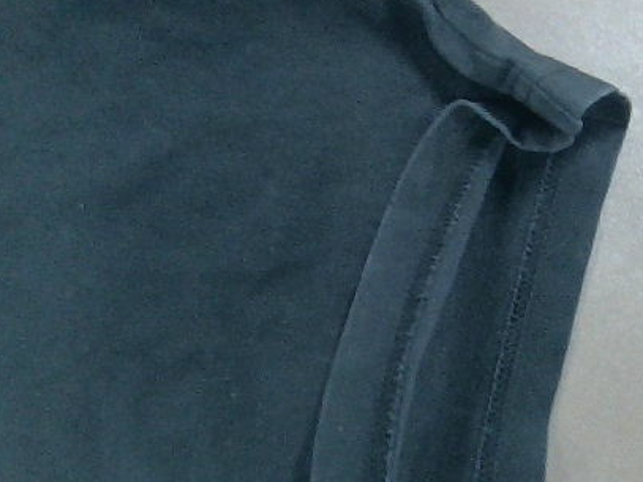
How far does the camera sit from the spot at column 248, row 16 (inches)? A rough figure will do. about 10 in
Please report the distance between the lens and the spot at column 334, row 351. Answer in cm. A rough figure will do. about 22 cm
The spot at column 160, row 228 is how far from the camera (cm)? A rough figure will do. about 23 cm
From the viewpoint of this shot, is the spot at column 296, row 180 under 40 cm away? yes
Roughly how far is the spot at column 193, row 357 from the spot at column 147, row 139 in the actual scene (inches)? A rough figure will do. about 3 in
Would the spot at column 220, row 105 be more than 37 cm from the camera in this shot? no
